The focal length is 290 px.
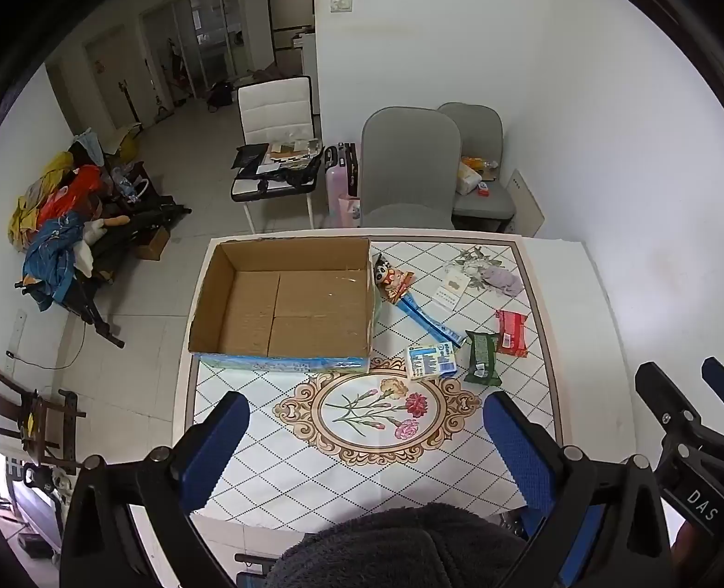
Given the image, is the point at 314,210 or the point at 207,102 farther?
the point at 207,102

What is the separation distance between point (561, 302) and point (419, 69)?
1211 millimetres

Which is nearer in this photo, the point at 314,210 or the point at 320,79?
the point at 320,79

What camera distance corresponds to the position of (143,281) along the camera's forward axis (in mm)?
1490

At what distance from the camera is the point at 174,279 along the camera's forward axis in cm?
149.7

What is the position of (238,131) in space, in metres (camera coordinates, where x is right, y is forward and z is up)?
(-1.281, 2.399, 1.709)

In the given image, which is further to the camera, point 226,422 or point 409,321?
point 409,321

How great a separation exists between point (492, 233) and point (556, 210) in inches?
20.17

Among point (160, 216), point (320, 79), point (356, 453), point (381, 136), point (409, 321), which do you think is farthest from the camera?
point (160, 216)

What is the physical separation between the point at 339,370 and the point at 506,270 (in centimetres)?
49.4

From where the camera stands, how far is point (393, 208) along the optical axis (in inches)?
46.78

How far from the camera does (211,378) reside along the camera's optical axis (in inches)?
20.71

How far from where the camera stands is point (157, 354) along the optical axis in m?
1.257

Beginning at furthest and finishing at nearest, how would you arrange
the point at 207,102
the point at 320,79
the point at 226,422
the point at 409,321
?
the point at 207,102
the point at 320,79
the point at 409,321
the point at 226,422

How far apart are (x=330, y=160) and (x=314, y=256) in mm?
893

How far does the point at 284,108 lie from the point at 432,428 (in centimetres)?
160.8

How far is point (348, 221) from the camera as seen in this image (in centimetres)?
136.3

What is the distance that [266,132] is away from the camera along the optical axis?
4.485ft

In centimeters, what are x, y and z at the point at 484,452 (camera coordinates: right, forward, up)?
(24.3, 46.0, -31.2)

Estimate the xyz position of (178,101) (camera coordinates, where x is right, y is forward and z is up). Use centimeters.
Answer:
(-290.5, 300.4, 310.3)

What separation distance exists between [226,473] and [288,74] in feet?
13.232

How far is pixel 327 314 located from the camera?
1.959 ft

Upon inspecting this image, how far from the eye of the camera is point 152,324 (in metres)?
1.346
